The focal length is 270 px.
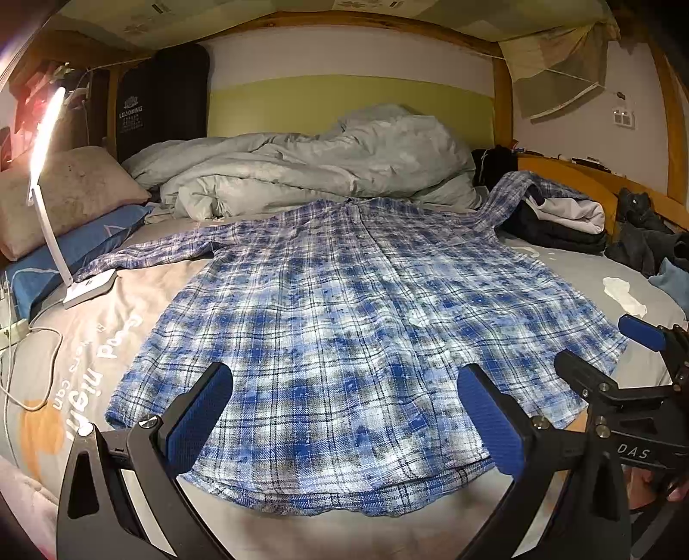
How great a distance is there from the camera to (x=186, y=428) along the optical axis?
0.065 meters

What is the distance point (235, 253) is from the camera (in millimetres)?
479

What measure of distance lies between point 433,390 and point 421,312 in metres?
0.110

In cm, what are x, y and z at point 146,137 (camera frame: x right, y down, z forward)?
(-89.4, -68.2, 80.8)

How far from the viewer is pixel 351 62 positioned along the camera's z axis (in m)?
0.859

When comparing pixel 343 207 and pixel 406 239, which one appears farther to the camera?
pixel 343 207

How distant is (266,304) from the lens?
1.033 ft

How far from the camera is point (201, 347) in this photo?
0.801 ft

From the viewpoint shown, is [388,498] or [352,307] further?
[352,307]

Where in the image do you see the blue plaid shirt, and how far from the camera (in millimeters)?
[358, 310], 301 millimeters

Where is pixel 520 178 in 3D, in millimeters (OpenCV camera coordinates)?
(424, -260, 488)

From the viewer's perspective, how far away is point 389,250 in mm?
463

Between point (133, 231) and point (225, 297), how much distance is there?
709mm

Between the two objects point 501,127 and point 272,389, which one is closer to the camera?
point 272,389

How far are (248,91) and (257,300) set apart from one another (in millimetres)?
1072

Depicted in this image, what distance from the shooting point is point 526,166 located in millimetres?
788

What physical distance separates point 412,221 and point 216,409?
62.5 cm

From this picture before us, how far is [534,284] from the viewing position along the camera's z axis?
32.4 cm
